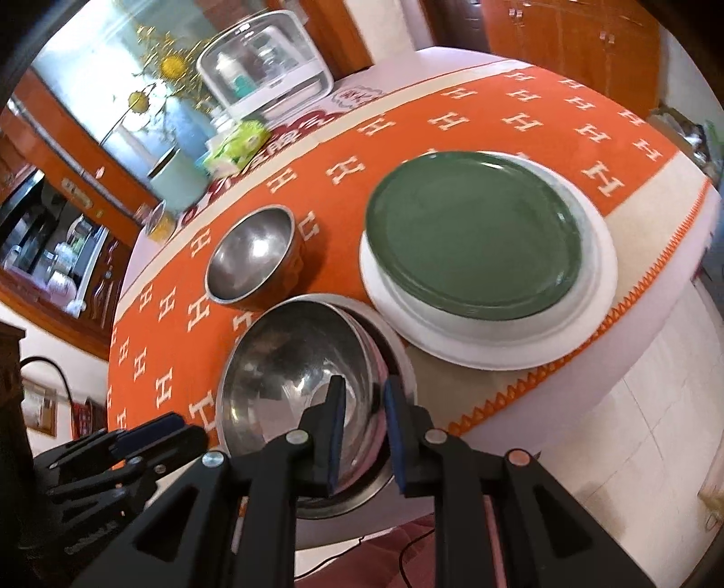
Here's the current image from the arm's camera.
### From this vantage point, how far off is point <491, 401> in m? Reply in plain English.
Its depth is about 0.167 meters.

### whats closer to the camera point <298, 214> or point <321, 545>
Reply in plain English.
Point <321, 545>, I think.

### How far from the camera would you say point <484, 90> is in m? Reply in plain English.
Its depth is about 0.335 meters.

